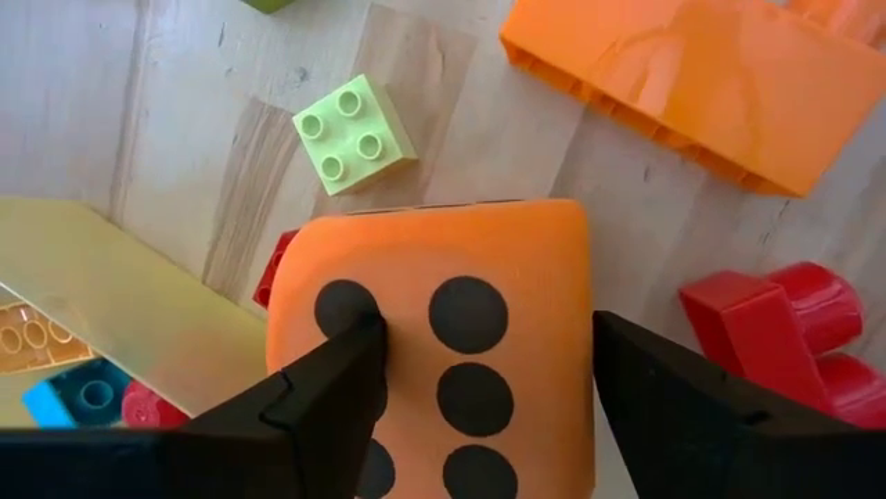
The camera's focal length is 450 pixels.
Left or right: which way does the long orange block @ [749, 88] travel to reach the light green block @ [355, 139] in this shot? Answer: left
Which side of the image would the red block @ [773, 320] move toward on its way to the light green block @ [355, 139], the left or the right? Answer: left
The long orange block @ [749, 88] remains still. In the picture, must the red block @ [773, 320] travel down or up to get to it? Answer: up
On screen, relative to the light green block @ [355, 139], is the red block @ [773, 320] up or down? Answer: down
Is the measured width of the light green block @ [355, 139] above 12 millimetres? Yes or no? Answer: yes
